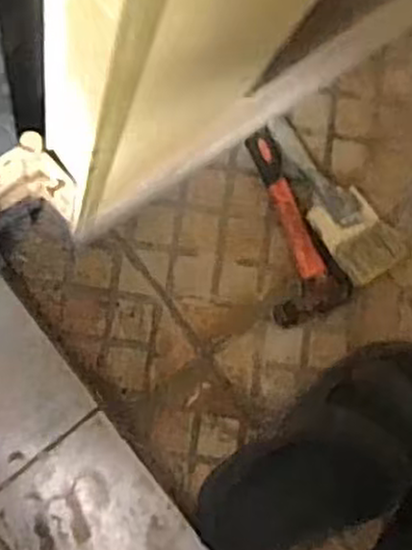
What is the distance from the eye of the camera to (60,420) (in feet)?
2.148

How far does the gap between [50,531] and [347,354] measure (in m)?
0.326

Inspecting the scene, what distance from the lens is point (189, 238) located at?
724 millimetres

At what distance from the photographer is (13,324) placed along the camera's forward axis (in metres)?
0.653

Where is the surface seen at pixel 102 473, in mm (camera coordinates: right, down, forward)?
(-93, 179, 656)

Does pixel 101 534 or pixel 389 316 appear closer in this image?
pixel 101 534

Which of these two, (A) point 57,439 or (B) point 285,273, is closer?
(A) point 57,439

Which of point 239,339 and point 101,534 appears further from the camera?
point 239,339

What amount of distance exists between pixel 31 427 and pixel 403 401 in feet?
1.137

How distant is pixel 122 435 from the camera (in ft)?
2.240

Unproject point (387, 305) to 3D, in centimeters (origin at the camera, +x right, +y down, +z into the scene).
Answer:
(17.6, 3.1, 75.7)

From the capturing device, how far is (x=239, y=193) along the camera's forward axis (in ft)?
2.417

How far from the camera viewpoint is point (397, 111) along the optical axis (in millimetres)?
782

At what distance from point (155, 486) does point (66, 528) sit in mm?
87

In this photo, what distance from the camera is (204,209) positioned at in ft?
2.392

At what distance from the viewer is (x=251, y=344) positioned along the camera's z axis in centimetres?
72.6

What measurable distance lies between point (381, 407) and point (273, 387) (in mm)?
101

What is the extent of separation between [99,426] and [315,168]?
323mm

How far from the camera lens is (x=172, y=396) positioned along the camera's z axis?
0.705 m

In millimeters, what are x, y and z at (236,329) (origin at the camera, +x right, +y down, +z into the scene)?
(28, 54, 726)

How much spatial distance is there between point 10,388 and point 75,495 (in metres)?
0.112
